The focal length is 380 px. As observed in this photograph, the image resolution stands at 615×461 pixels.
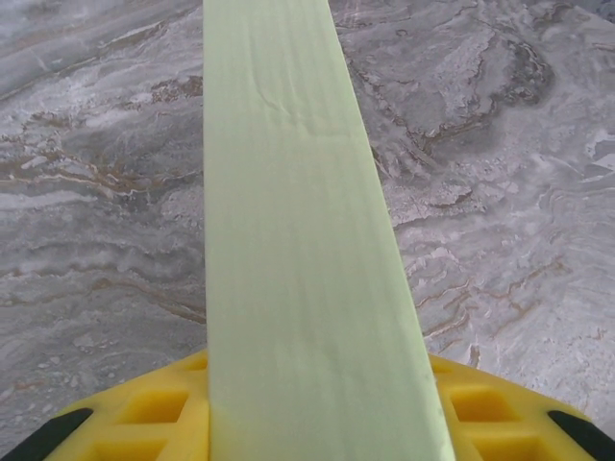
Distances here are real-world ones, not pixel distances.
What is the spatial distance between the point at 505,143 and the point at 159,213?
0.934 feet

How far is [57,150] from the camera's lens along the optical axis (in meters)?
0.273

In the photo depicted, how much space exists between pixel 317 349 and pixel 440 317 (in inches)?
7.46

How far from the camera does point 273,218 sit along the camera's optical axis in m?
0.078

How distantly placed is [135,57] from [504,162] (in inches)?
13.11

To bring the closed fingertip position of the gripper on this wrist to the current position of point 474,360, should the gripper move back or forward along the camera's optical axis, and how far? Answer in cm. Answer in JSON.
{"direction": "forward", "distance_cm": 13.0}

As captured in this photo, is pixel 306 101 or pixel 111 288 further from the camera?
pixel 111 288

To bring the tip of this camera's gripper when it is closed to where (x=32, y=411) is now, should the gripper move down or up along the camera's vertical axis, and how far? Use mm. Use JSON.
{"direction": "down", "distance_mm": 56}

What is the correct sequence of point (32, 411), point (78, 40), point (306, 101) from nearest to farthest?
point (306, 101)
point (32, 411)
point (78, 40)

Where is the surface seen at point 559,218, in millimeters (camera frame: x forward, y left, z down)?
(284, -188, -10)

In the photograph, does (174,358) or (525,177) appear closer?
(174,358)

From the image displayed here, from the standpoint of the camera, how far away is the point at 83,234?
0.241 m

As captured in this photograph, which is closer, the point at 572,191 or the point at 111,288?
the point at 111,288

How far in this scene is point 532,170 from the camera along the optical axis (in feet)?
1.010

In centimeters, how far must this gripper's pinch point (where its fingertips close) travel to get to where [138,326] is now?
15.9

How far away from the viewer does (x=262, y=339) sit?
67mm

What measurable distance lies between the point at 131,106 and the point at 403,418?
0.319 meters

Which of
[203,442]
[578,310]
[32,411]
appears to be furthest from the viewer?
[578,310]

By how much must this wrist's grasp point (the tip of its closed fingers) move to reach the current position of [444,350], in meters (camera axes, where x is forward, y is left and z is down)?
(0.131, -0.078, 0.036)

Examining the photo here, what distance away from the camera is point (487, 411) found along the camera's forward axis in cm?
7.0

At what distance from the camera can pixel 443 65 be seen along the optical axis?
37.0 centimetres

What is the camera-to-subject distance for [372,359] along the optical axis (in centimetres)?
6.6

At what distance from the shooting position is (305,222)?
77mm

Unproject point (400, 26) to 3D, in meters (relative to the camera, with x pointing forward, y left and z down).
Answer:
(0.400, -0.094, -0.219)

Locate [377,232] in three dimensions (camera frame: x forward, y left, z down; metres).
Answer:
(0.077, -0.013, 0.000)

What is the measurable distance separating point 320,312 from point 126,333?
184mm

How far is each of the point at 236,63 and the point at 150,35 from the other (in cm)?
31.9
